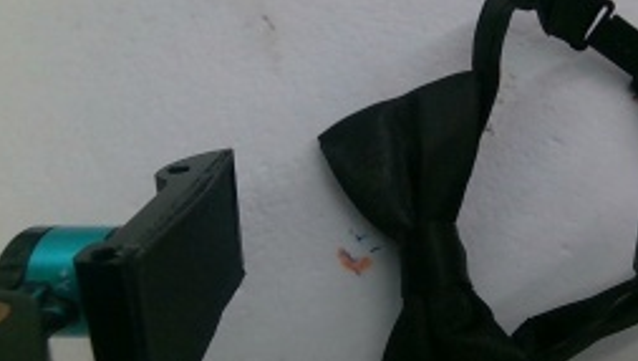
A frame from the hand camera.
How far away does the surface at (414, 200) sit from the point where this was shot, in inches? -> 5.4 inches
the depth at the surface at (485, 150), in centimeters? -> 15.1 centimeters
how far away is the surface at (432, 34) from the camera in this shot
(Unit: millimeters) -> 166 millimeters
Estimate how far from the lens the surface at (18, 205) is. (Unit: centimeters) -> 16.3 centimeters
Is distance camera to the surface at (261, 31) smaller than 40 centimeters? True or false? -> true
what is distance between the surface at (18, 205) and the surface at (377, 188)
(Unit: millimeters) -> 100 millimeters
